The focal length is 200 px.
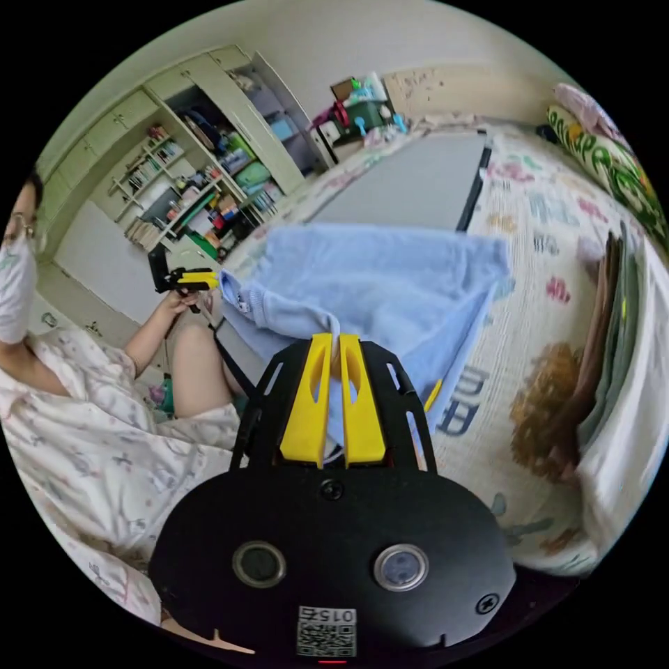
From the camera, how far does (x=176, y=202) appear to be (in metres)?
1.662

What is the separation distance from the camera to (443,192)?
371 mm

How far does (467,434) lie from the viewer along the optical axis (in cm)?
18.3

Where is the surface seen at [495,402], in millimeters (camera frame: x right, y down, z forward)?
(198, 76, 183)

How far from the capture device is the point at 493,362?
8.00 inches

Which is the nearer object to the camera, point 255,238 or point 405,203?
point 405,203

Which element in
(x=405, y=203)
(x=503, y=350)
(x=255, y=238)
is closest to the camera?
(x=503, y=350)

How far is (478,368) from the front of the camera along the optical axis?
207mm

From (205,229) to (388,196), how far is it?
2.728 metres

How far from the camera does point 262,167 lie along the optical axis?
1962 millimetres

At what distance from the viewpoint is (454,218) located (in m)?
0.317

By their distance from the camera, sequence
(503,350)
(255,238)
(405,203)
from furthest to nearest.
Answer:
1. (255,238)
2. (405,203)
3. (503,350)

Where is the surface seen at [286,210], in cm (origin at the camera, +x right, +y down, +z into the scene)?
(-22.8, -64.3, 85.5)

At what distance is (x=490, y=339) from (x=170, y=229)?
2902 mm

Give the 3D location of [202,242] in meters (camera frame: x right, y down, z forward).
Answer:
(-1.709, -1.267, 2.089)

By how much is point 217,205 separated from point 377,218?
2.715 m

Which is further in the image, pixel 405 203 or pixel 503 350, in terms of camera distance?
pixel 405 203

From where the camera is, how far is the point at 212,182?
5.560 ft

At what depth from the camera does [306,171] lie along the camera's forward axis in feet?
8.418

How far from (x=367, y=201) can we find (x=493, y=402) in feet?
1.909

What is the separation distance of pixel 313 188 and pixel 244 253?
0.535m

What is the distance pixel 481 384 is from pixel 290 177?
3.246 meters
